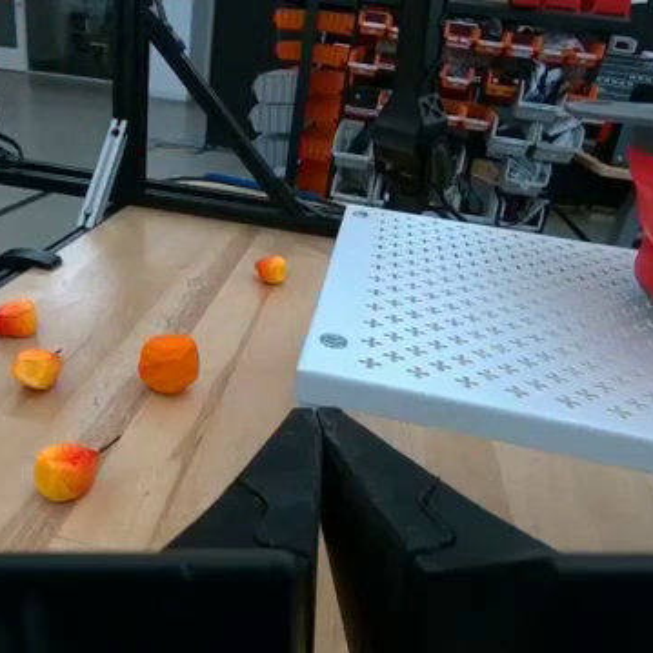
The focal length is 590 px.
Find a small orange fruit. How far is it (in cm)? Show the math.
Position in the image: (170, 357)
Edge pixels: (139, 364), (199, 364)
Apparent size = 199 - 139 = 60 px
True size: about 4.0 cm
Distance = focal length * true size / apparent size = 590 * 4.0 / 60 = 39.3 cm
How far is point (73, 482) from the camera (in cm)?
30.3
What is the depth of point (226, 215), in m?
0.78
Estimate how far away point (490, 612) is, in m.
0.04
